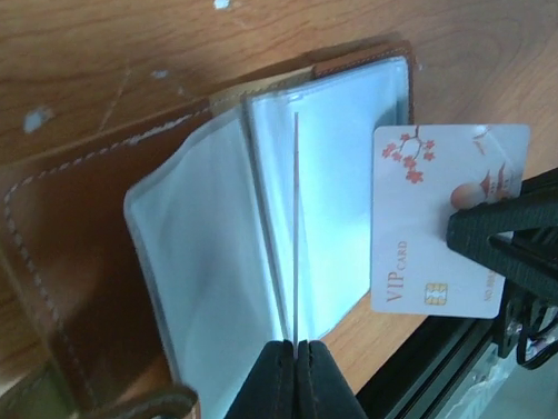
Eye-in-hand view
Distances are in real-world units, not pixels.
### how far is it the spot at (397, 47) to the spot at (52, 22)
5 inches.

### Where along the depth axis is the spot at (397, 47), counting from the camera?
7 inches.

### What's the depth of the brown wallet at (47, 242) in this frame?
4 inches.

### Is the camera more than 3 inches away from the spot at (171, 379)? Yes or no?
Yes.

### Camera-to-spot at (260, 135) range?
5 inches.

